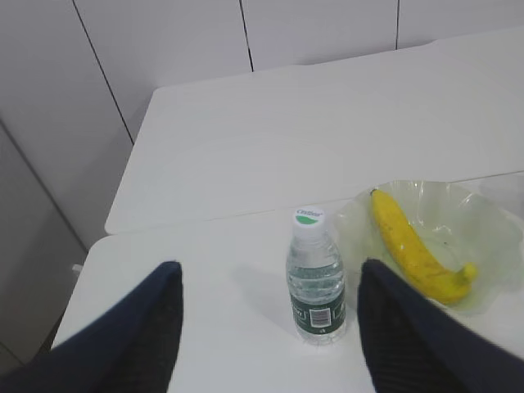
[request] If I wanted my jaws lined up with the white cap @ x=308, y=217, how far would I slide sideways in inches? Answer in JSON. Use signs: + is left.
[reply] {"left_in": -1.5}
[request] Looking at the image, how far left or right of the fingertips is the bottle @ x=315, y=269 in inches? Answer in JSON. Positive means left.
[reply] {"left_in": -1.9}
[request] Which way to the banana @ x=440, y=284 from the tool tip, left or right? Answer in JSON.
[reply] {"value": "right"}
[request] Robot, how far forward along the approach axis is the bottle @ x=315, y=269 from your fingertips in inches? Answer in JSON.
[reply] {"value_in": 8.9}
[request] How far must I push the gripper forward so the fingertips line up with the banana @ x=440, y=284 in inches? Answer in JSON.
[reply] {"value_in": 10.4}
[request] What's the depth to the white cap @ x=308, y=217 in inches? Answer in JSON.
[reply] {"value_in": 14.1}
